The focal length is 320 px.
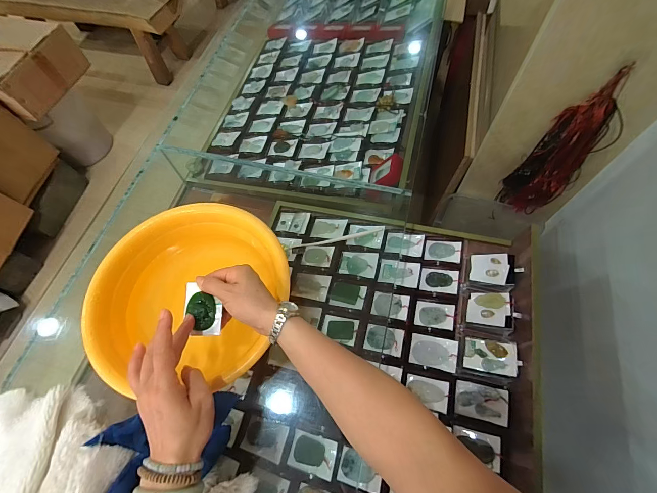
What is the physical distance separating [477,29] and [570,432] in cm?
134.7

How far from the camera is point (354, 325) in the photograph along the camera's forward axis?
602 millimetres

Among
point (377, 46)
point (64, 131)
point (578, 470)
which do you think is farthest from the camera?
point (64, 131)

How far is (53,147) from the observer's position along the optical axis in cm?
158.0

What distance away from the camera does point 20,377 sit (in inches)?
54.08

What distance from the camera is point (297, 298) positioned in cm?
64.7

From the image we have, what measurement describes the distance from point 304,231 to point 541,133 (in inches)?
25.88

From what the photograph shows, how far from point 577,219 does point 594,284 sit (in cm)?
20.5

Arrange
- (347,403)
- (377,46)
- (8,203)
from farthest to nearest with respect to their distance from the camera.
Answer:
(8,203)
(377,46)
(347,403)

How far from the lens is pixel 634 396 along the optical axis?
0.65 meters

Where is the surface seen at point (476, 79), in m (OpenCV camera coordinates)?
(0.519, -0.584, 1.121)

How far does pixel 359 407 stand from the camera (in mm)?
332

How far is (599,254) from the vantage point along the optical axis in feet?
2.57

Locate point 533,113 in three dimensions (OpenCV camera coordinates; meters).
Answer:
(0.502, -0.325, 0.785)

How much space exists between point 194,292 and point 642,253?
2.720 feet

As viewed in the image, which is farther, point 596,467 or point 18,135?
point 18,135

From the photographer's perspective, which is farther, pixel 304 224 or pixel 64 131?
pixel 64 131

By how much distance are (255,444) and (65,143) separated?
72.83 inches

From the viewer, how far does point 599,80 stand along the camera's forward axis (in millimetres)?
664

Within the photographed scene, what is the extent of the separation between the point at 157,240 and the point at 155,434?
306mm

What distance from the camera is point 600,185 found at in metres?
0.83

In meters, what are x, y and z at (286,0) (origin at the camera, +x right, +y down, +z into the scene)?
(-0.140, -0.825, 1.073)
